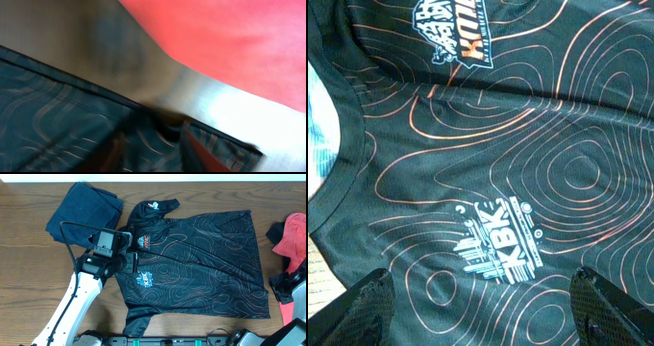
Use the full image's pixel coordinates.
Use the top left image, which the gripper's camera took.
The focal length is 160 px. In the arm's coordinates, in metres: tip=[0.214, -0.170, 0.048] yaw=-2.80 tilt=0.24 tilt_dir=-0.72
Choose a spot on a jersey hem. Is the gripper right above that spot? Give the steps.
Jersey hem: at (95, 92)
Going straight down, the gripper lands at: (159, 107)
Gap right in the picture ≈ -0.065 m
Gap up in the picture ≈ 0.014 m
Picture right, in the arm's axes = (cos(yaw), sin(yaw)) = (cos(-2.80), sin(-2.80)) = (-0.942, -0.335)
Picture up, in the arm's axes = (-sin(yaw), cos(yaw)) = (0.335, -0.942)
Move = gap right · picture right + gap up · picture up = -0.065 · (-0.942, -0.335) + 0.014 · (0.335, -0.942) = (0.066, 0.009) m
Goal = tip + move = (0.214, -0.170) + (0.066, 0.009) = (0.280, -0.161) m
Length of the move = √(0.066² + 0.009²) = 0.067 m
Lined up (within 0.02 m)? 0.067 ≥ 0.02, so no
